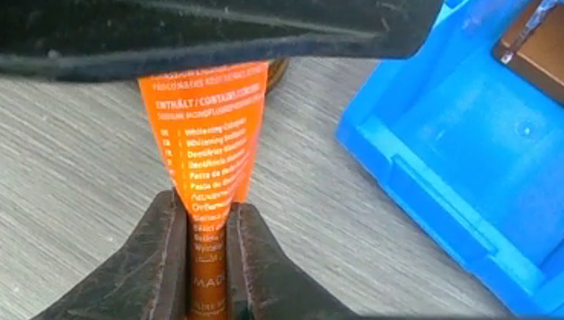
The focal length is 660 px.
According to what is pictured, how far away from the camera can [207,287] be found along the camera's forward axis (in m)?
0.13

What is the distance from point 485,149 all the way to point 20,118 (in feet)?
1.01

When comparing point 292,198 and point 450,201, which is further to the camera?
point 292,198

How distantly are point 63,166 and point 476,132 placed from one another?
0.27 metres

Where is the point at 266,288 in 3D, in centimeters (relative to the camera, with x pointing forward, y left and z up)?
(9.2, 0.2, -1.8)

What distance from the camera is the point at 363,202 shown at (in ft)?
1.41

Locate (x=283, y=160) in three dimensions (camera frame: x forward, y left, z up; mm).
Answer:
(434, 0, 0)

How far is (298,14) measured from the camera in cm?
9.3

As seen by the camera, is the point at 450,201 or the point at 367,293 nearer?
the point at 450,201

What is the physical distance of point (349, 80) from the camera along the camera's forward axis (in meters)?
0.47

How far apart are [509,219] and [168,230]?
354 mm

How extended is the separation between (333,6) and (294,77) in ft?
1.20

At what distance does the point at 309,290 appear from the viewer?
3.66 inches

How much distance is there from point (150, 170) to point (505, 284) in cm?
21.9

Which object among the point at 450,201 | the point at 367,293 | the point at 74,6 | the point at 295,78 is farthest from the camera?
the point at 295,78

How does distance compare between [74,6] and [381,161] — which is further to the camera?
[381,161]

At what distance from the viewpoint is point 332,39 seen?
9.8 centimetres

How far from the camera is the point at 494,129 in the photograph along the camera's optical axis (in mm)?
456

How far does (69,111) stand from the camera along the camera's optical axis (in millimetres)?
432

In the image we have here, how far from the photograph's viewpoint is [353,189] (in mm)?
432

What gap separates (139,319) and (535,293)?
0.32 meters

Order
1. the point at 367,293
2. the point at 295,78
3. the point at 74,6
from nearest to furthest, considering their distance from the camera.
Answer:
the point at 74,6 → the point at 367,293 → the point at 295,78

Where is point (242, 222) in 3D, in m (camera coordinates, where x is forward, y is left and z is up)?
(0.124, 0.008, -0.012)
